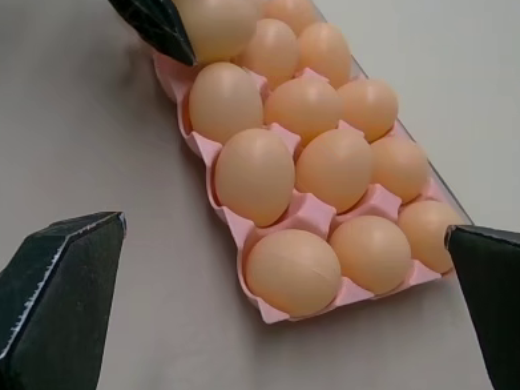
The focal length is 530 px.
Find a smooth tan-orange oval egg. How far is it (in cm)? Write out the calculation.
Pixel: (293, 273)
Endpoints: (254, 247), (334, 295)
Apparent span = sqrt((334 - 254)**2 + (295 - 247)**2) = 93 px
Actual span ~ 4.0 cm
Distance from the camera = focal length * actual span / apparent span = 530 * 4.0 / 93 = 22.8 cm
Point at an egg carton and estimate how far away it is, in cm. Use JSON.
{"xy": [307, 213], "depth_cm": 25.3}
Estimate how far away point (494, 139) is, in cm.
40.9
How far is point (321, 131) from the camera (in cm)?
28.9
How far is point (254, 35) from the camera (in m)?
0.315
